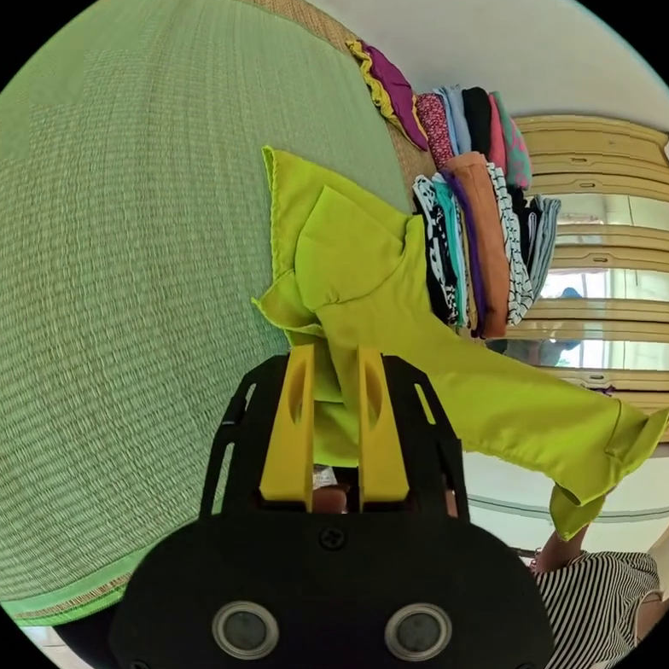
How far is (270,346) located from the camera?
0.744 ft

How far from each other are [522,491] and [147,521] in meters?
2.442

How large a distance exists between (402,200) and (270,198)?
407 millimetres

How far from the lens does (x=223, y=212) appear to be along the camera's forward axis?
0.192 metres

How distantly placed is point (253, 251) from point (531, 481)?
2.423 metres

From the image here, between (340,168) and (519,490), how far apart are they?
96.09 inches

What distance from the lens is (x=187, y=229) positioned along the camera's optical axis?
16.7 centimetres

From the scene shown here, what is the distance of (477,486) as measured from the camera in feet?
5.268

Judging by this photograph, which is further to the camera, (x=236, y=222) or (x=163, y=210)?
(x=236, y=222)

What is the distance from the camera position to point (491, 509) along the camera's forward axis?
150.1 cm

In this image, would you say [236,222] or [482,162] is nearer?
[236,222]

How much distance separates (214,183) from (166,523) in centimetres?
29.8

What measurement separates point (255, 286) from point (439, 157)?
3.297 ft

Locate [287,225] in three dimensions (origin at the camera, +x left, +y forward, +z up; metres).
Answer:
(0.050, 0.244, 0.118)

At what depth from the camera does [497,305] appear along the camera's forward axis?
0.541m

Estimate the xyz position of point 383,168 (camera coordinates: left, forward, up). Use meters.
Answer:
(-0.106, 0.458, 0.366)

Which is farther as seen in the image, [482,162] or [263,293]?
[482,162]

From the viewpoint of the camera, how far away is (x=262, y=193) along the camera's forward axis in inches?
8.79

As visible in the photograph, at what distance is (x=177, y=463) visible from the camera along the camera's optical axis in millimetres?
148

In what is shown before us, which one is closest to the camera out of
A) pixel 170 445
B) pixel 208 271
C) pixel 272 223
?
pixel 170 445

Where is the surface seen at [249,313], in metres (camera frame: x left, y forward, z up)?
(0.077, 0.212, 0.020)

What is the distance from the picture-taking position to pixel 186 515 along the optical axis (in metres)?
0.142

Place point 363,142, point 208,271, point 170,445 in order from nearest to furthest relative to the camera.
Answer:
1. point 170,445
2. point 208,271
3. point 363,142
